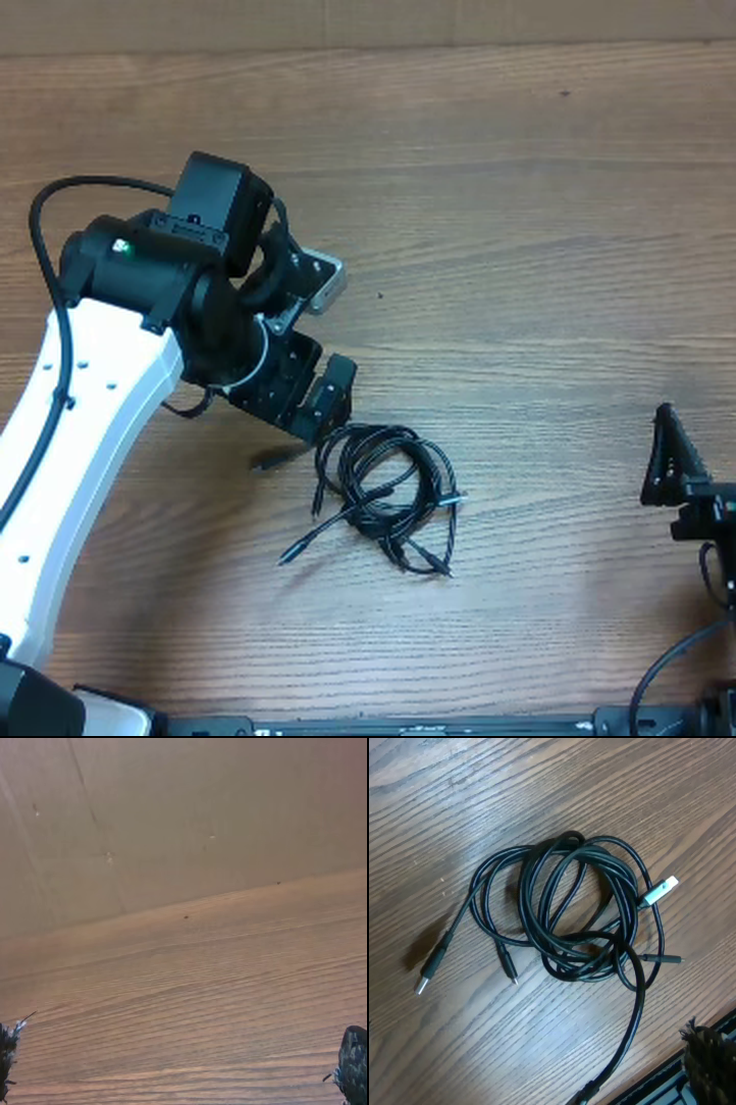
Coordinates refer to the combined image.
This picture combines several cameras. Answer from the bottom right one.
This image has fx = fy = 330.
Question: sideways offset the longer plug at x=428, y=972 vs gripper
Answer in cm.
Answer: In the left-right direction, the longer plug at x=428, y=972 is displaced from the claw by 7.2 centimeters to the left.

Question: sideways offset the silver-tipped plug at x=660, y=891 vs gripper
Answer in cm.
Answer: In the left-right direction, the silver-tipped plug at x=660, y=891 is displaced from the claw by 10.2 centimeters to the right.

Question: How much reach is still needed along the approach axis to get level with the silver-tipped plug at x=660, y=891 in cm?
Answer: Depth-wise, along the approach, the silver-tipped plug at x=660, y=891 lies in front of the fingers by 16.8 centimeters.

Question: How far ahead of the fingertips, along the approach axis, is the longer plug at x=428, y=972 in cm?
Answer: In the pointing direction, the distance still to close between the jaws and the longer plug at x=428, y=972 is 12.9 centimeters.

